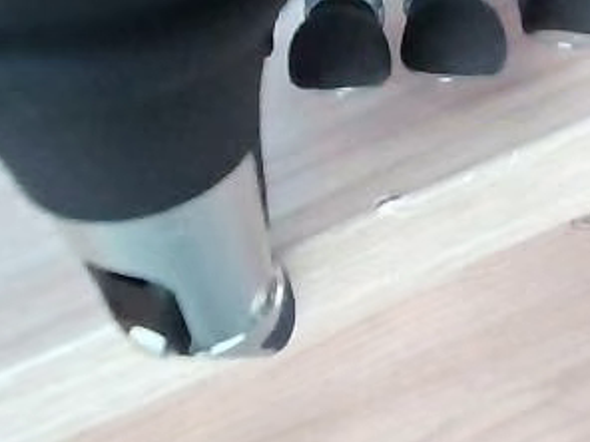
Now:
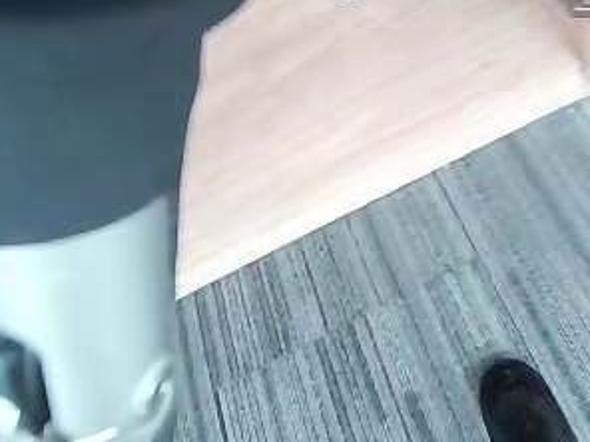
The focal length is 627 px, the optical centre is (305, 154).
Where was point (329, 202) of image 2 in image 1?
out of view
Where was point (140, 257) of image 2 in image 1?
on the gripper
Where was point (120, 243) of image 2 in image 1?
on the gripper
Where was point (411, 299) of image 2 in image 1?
out of view
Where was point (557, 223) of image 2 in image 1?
out of view
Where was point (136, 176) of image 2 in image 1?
on the gripper
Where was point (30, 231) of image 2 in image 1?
on the gripper
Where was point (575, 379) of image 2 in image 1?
out of view
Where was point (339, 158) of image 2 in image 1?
out of view
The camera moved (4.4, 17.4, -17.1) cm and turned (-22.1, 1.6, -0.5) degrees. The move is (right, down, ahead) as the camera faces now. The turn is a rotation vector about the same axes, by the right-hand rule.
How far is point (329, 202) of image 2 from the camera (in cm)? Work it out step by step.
In image 1: out of view, so can't triangulate
Depth: about 73.5 cm
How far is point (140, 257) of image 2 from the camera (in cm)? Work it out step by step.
In image 1: it moves with the camera, so can't triangulate
Depth: about 9.3 cm
